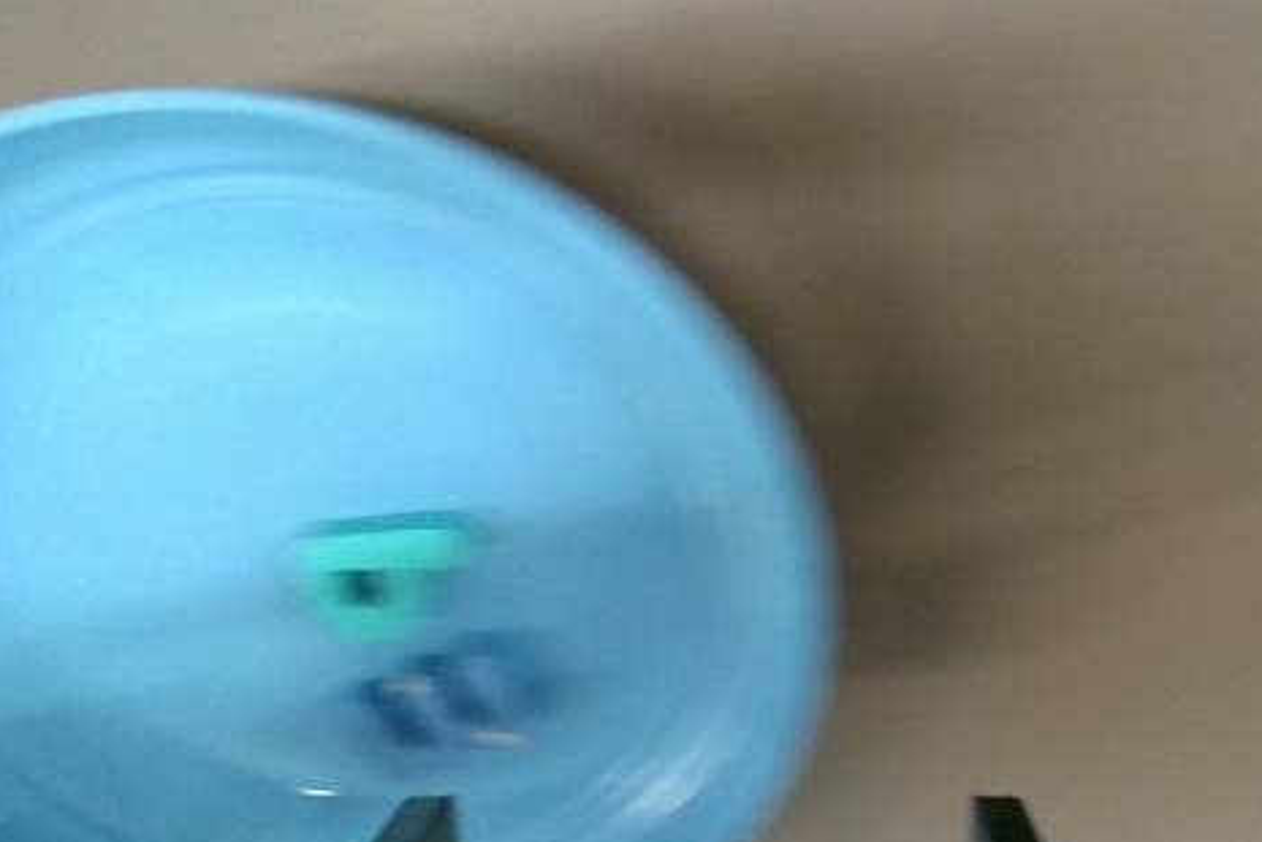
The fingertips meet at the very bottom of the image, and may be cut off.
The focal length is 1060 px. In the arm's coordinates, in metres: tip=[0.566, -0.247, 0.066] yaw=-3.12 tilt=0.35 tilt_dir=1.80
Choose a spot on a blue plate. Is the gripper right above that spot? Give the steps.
Blue plate: at (153, 319)
Where the gripper would land: (709, 632)
Error right in the picture ≈ -0.096 m
Error up in the picture ≈ 0.069 m
Picture right, in the arm's axes = (cos(yaw), sin(yaw)) = (cos(-3.12), sin(-3.12)) = (-1.000, -0.022)
Picture up, in the arm's axes = (-sin(yaw), cos(yaw)) = (0.022, -1.000)
Move = error right × picture right + error up × picture up = -0.096 × (-1.000, -0.022) + 0.069 × (0.022, -1.000) = (0.098, -0.067) m
Goal = tip + move = (0.566, -0.247) + (0.098, -0.067) = (0.664, -0.314) m
Length of the move = √(0.098² + (-0.067)²) = 0.119 m
Lined up (within 0.02 m)? 0.119 ≥ 0.02, so no
